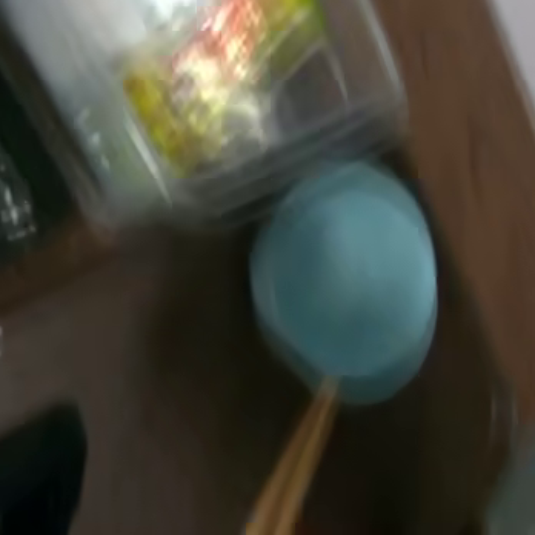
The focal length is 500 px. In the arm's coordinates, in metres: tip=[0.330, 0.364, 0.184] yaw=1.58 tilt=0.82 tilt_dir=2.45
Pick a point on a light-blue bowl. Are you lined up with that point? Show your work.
Light-blue bowl: pixel (343, 282)
Spot straight below the gripper: (104, 375)
Gap right in the picture ≈ 0.113 m
Gap up in the picture ≈ 0.051 m
Picture right, in the arm's axes = (cos(yaw), sin(yaw)) = (cos(1.58), sin(1.58)) = (-0.009, 1.000)
Picture up, in the arm's axes = (-sin(yaw), cos(yaw)) = (-1.000, -0.009)
Move = gap right × picture right + gap up × picture up = 0.113 × (-0.009, 1.000) + 0.051 × (-1.000, -0.009) = (-0.052, 0.113) m
Target = tip + move = (0.330, 0.364) + (-0.052, 0.113) = (0.278, 0.477) m
Distance to move = √((-0.052)² + 0.113²) = 0.124 m
Lined up (within 0.02 m)? 0.124 ≥ 0.02, so no
